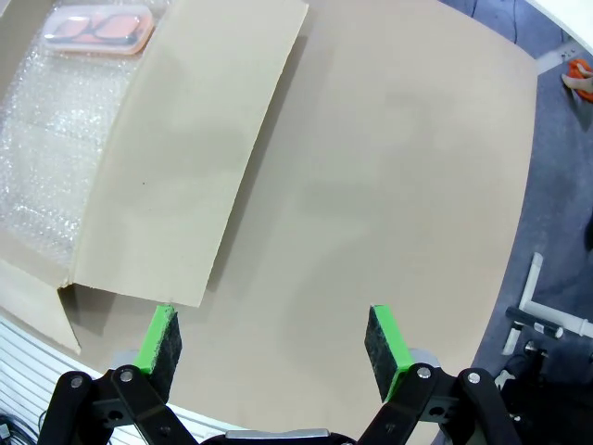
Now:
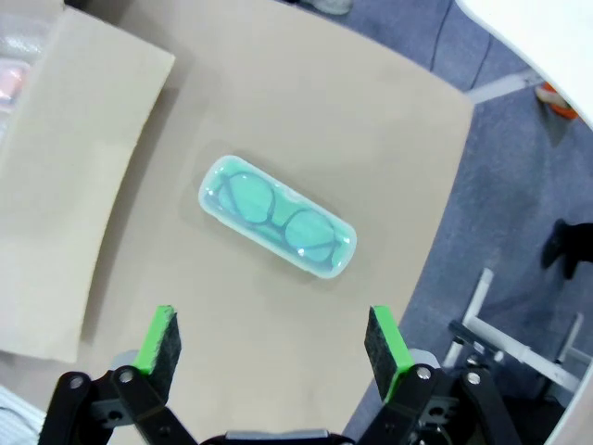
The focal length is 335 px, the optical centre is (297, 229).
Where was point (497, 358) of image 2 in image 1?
[557, 334]
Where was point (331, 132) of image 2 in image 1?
[439, 77]
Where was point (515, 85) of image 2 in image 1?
[554, 62]
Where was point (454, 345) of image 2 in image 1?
[512, 332]
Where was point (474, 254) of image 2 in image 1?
[524, 239]
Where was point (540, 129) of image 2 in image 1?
[570, 115]
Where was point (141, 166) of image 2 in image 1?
[278, 101]
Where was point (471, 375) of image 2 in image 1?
on the gripper
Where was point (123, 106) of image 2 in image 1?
[270, 39]
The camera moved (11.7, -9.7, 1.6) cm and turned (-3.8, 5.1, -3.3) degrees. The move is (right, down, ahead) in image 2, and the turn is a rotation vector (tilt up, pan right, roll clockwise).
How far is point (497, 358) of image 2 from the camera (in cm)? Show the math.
In image 1: (557, 334)
Lens distortion: too large to triangulate
Estimated depth ≈ 102.2 cm
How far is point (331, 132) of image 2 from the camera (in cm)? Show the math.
In image 1: (439, 77)
Lens distortion: too large to triangulate
Estimated depth ≈ 34.0 cm
